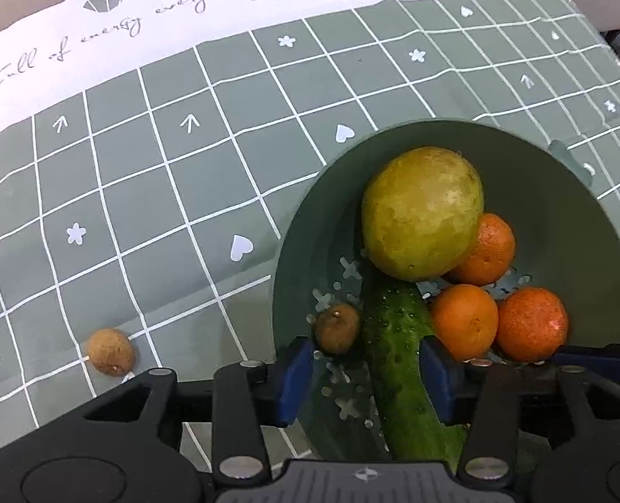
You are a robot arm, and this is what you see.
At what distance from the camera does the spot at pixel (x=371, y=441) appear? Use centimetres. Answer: 21.6 cm
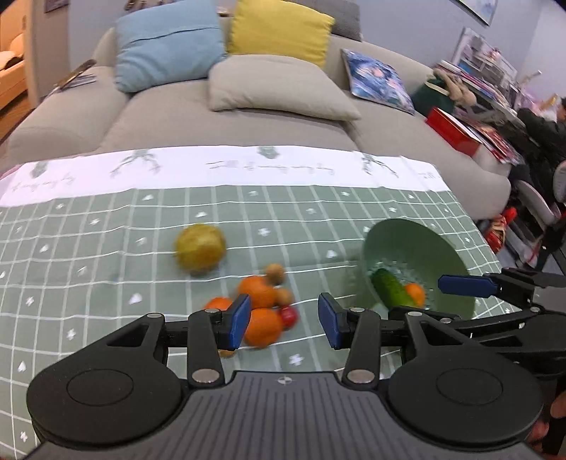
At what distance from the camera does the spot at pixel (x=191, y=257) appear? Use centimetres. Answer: 30.9 cm
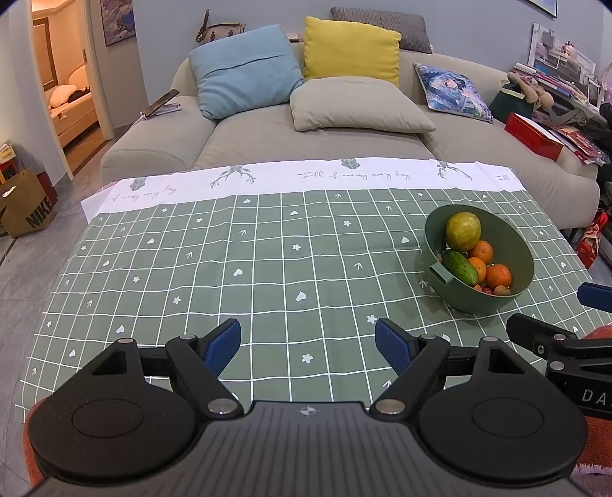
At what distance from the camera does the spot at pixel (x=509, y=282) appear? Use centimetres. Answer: 36.9 cm
